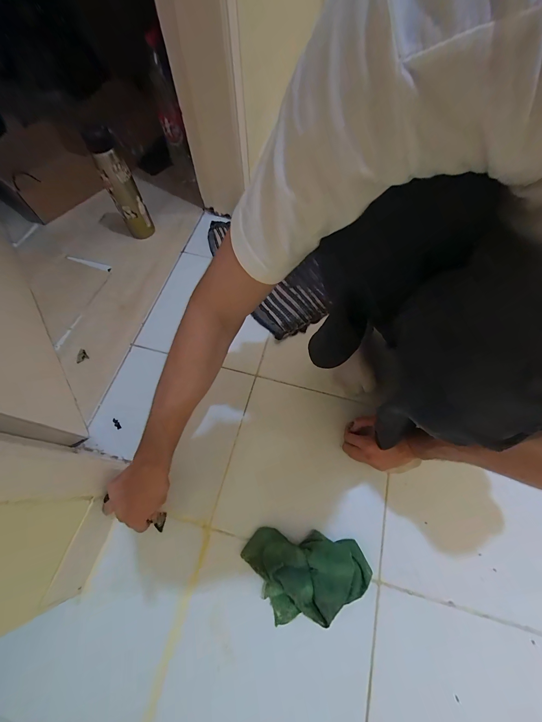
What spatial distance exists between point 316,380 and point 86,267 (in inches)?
26.88

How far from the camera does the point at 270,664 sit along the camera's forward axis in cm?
45.0

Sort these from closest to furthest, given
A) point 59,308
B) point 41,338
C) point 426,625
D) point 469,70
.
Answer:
point 469,70 → point 426,625 → point 41,338 → point 59,308

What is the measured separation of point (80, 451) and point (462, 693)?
0.758 m

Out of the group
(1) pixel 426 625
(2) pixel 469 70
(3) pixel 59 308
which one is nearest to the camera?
(2) pixel 469 70

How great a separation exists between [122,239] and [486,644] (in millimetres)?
1146

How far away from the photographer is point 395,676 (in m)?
0.458

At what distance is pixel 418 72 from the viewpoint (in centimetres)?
12.8

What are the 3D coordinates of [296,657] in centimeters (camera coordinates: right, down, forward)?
(4.2, 48.2, 45.3)

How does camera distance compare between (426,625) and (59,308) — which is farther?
(59,308)

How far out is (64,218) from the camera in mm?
800

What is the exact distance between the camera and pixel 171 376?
35.1cm

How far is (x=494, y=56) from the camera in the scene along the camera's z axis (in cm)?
11.8

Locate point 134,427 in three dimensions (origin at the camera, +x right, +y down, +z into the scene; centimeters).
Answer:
(-27.5, 13.4, 56.3)

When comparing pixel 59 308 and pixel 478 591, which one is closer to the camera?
pixel 478 591

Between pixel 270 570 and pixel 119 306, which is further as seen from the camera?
pixel 119 306

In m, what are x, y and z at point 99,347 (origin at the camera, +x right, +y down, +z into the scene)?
(-0.382, -0.031, 0.623)

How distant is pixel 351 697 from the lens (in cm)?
41.5

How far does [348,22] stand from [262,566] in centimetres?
57.6

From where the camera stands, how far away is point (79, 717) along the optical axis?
40.4 centimetres

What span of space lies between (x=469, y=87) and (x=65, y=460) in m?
0.677

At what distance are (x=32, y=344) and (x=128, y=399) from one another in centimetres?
23.5

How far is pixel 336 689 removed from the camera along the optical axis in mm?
425
